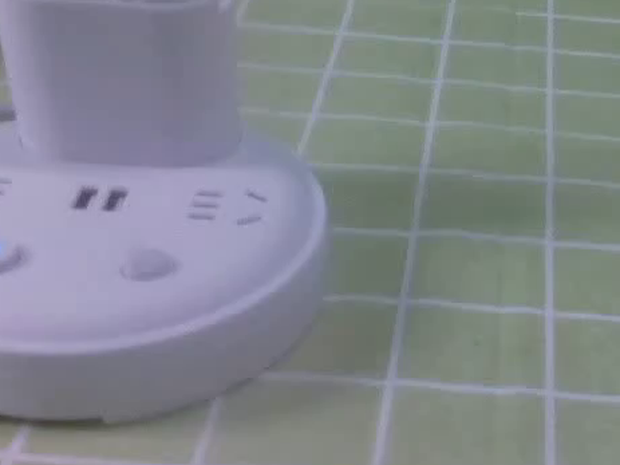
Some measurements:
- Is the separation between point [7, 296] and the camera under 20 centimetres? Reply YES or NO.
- NO
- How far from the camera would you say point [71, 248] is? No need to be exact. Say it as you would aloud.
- thirty-seven centimetres
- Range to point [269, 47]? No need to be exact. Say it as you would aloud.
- fifty-six centimetres
